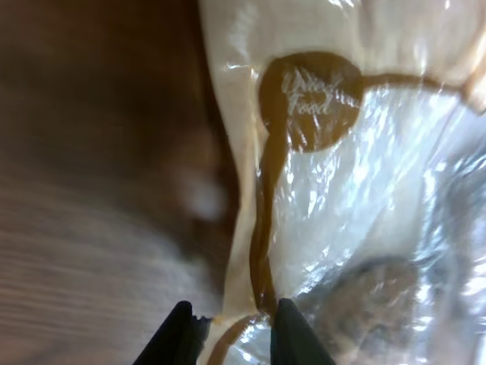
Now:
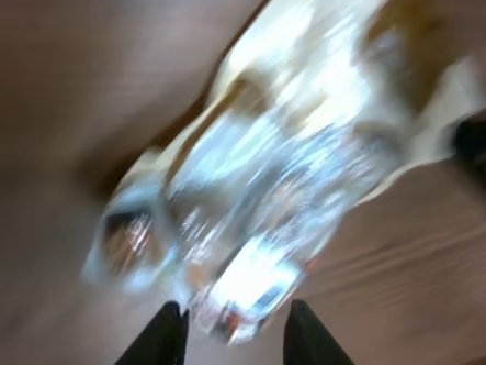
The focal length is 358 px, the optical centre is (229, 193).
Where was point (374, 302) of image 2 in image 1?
out of view
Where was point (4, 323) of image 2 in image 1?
out of view
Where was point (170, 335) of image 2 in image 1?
on the gripper
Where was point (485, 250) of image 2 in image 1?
out of view
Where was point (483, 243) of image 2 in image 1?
out of view
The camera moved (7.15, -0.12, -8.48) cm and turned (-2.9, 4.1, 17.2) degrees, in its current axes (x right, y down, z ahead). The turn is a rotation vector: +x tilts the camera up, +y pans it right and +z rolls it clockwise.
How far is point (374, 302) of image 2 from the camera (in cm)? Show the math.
In image 1: out of view, so can't triangulate
Depth ≈ 28.9 cm
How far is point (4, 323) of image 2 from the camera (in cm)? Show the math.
In image 1: out of view, so can't triangulate
Depth ≈ 20.8 cm
